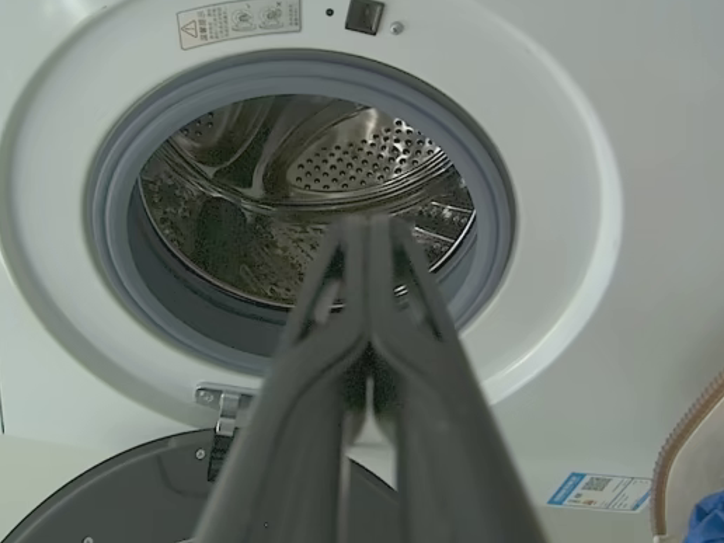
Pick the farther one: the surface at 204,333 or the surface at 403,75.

It would be the surface at 204,333.

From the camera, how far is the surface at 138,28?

0.434 m.

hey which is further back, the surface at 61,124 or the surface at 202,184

It's the surface at 202,184.

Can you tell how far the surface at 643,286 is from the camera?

0.578 m.

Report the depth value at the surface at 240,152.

That's 0.932 m.

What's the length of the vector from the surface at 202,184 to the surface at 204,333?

It's about 0.344 m.

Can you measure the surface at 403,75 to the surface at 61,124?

Roughly 0.244 m in a straight line.

